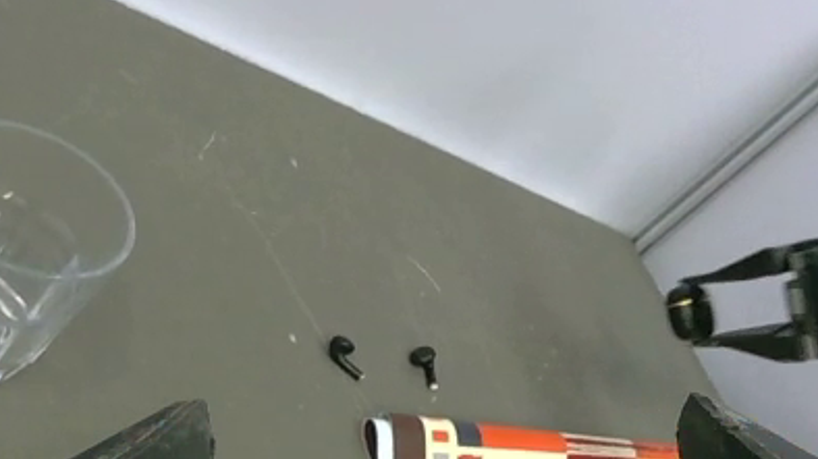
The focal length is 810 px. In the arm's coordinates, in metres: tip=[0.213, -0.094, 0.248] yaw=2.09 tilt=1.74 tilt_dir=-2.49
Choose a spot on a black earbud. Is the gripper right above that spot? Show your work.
Black earbud: pixel (339, 345)
Going straight down, the gripper lands: below the picture
Offset right in the picture ≈ 0.086 m
Offset up in the picture ≈ 0.292 m
Picture right, in the arm's axes = (cos(yaw), sin(yaw)) = (cos(2.09), sin(2.09)) = (-0.496, 0.868)
Picture up, in the arm's axes = (-sin(yaw), cos(yaw)) = (-0.868, -0.496)
Move = offset right · picture right + offset up · picture up = 0.086 · (-0.496, 0.868) + 0.292 · (-0.868, -0.496) = (-0.296, -0.070) m
New position = tip + move = (0.213, -0.094) + (-0.296, -0.070) = (-0.083, -0.164) m
Distance to move = √((-0.296)² + (-0.070)²) = 0.304 m
Lined up (within 0.02 m)? 0.304 ≥ 0.02, so no
